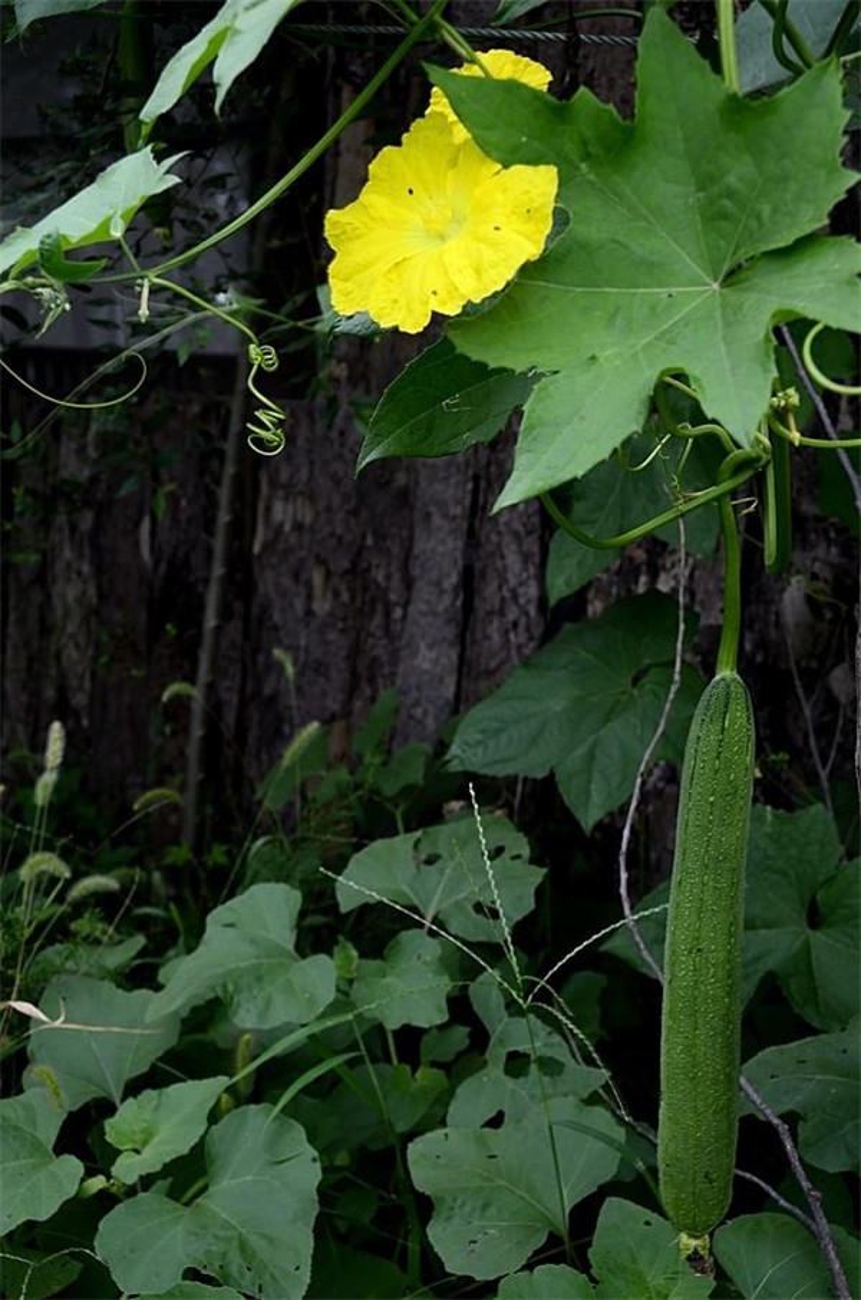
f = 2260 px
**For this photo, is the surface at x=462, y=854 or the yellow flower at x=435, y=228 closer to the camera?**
yellow flower at x=435, y=228

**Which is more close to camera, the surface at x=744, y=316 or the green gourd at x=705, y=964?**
surface at x=744, y=316

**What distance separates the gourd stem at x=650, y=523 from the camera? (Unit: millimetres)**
1002

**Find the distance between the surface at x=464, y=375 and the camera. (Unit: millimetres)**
1022

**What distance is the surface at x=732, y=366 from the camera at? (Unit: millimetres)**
854

